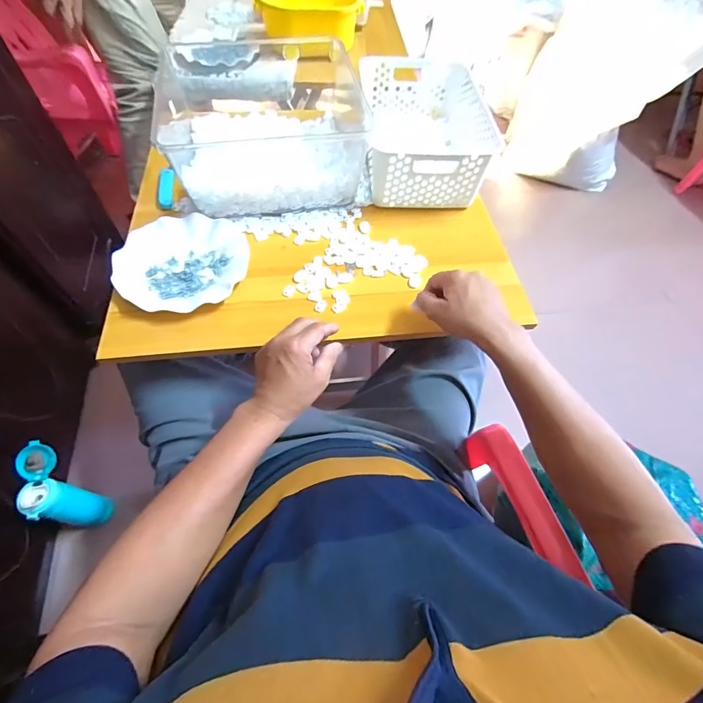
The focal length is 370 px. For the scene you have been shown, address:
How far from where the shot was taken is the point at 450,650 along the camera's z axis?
198 mm

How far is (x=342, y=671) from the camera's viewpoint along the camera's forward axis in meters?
0.187

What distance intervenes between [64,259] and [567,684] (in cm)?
116.5

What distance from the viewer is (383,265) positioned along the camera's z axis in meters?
0.573

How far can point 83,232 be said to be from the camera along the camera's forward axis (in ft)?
3.173

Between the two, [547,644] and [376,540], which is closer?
[547,644]

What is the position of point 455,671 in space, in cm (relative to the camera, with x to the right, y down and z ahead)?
(5.2, 15.9, 18.6)

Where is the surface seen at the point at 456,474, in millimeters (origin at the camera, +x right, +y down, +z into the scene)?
(137, 161, 489)

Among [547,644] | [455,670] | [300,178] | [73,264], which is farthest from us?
[73,264]

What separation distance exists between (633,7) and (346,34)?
109.4cm

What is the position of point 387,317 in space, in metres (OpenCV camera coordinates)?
(0.051, -0.048, 0.525)

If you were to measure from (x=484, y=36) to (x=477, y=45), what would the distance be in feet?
0.127

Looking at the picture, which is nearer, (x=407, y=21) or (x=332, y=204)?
(x=332, y=204)

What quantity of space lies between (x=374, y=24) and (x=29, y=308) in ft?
3.818

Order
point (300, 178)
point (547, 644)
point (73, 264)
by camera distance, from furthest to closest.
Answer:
point (73, 264)
point (300, 178)
point (547, 644)

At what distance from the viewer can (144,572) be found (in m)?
0.300

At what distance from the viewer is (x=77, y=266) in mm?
960

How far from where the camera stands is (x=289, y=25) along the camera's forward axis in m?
0.852

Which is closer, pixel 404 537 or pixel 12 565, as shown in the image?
pixel 404 537

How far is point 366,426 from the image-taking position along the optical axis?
1.650ft

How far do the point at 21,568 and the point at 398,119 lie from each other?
114.2 centimetres

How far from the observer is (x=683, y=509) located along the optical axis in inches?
25.04

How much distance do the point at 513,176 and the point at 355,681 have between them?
1.812 m
